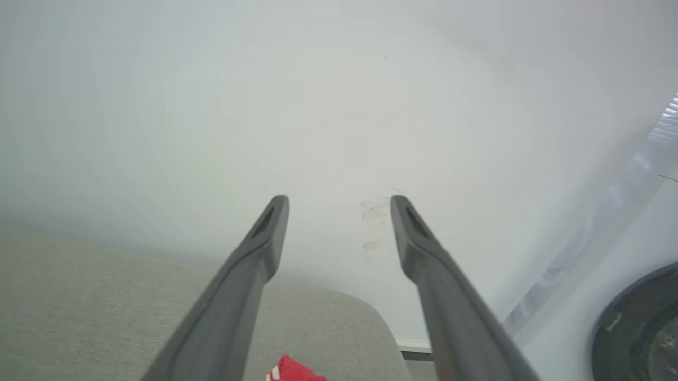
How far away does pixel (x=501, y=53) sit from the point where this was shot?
Around 43.8 cm.
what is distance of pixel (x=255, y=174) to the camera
48.5 cm, roughly.
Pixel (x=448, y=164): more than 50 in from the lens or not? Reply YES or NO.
NO
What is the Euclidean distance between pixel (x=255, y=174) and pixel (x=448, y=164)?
37.6 cm or so.
